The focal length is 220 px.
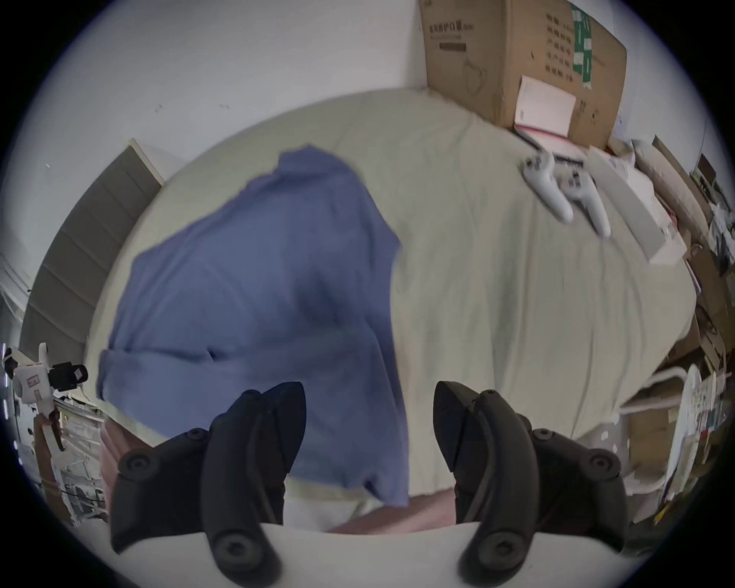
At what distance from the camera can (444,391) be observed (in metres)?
0.102

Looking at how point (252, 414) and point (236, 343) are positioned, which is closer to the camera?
point (252, 414)

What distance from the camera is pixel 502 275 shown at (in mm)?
199

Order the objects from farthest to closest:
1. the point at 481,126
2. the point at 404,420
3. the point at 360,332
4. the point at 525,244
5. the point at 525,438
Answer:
1. the point at 481,126
2. the point at 525,244
3. the point at 360,332
4. the point at 404,420
5. the point at 525,438

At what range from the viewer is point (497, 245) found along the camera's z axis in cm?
21.7

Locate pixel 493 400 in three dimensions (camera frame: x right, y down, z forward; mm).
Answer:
(49, 42, 70)

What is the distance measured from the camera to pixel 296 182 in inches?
13.10

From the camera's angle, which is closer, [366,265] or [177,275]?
[366,265]

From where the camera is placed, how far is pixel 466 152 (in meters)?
0.316

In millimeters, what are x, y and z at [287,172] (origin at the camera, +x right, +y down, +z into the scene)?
(-155, -237, 362)

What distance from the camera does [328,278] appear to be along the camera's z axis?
227 mm

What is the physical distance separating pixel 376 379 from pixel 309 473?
0.107m

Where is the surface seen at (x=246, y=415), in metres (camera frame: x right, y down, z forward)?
(-0.045, 0.045, 0.065)

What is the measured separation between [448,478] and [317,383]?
0.465 feet

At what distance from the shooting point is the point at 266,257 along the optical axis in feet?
0.850

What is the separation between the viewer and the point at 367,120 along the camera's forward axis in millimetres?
449

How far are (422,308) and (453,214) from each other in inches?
5.28

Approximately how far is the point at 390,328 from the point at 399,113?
0.582m

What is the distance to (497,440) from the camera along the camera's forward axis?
50 mm

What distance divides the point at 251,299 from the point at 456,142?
44.8 centimetres

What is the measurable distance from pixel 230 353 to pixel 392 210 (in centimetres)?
25.7

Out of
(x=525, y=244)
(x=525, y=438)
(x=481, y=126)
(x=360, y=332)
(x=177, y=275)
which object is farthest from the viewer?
(x=481, y=126)

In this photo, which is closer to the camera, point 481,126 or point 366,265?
point 366,265
